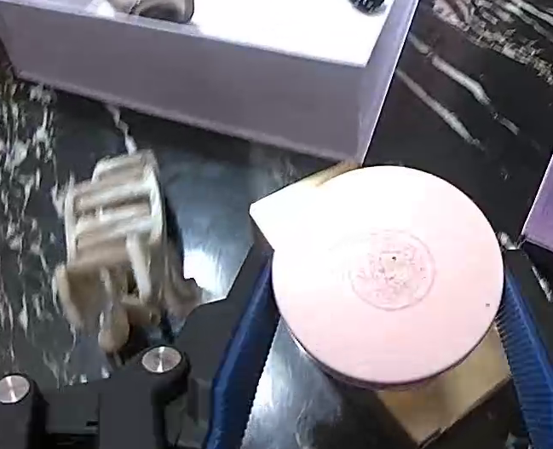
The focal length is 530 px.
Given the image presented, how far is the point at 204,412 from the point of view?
0.079 meters

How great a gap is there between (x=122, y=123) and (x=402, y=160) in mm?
146

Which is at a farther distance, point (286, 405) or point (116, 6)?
point (116, 6)

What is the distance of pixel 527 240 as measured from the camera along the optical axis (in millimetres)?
197

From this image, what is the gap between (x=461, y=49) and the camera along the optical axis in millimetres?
289

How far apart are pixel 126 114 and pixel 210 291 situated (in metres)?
0.116

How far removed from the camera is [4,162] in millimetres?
255

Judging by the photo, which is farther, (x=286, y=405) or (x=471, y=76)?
(x=471, y=76)

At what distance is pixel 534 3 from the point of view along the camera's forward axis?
1.048 ft

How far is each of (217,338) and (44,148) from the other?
20.8 centimetres

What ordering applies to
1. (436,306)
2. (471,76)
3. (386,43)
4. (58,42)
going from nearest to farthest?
(436,306)
(386,43)
(58,42)
(471,76)

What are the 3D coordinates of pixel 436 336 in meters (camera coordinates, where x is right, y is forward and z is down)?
(0.031, 0.099, 0.023)

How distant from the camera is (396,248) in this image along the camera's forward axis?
0.352 ft

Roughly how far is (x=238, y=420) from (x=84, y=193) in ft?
0.369

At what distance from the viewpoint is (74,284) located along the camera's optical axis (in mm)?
125

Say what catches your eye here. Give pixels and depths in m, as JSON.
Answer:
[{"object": "gold box", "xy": [448, 400], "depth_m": 0.143}, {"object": "round pink case", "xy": [388, 284], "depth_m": 0.104}, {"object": "open lilac box", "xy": [214, 50], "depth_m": 0.218}]

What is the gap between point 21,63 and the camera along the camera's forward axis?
0.282 m

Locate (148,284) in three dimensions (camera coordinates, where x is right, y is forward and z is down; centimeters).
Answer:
(-3.2, 12.6, 1.5)
